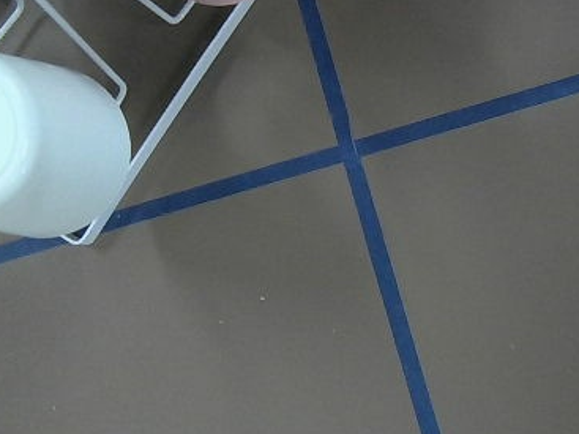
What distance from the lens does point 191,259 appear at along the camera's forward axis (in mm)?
411

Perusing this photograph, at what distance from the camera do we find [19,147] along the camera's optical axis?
10.22 inches

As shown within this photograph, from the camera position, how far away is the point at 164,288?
1.351ft

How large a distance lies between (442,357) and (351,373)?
0.164 ft

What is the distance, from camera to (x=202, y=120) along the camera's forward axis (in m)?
0.414

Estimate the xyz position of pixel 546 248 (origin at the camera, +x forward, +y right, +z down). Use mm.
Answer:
(386, 139, 17)

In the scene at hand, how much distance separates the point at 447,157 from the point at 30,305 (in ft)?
0.798

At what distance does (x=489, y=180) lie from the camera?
0.392 metres

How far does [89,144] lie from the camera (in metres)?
0.297

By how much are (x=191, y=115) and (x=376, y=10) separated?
0.389 ft

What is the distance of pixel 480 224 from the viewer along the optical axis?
392 millimetres

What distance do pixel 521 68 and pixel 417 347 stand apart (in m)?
0.163

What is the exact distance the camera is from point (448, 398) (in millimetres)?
389

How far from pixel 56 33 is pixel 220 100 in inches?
3.96

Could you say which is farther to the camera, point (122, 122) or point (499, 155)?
point (499, 155)

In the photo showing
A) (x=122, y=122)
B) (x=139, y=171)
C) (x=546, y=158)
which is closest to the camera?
(x=122, y=122)

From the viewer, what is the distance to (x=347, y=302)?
39.9cm

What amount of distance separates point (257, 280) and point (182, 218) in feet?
0.178

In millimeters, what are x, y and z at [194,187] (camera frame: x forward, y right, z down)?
(413, -52, -17)

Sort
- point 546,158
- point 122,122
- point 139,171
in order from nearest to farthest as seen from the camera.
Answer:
point 122,122 < point 546,158 < point 139,171

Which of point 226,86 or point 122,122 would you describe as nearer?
point 122,122

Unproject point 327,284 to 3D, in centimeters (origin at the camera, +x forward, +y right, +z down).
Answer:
(40.1, 2.1, 3.7)
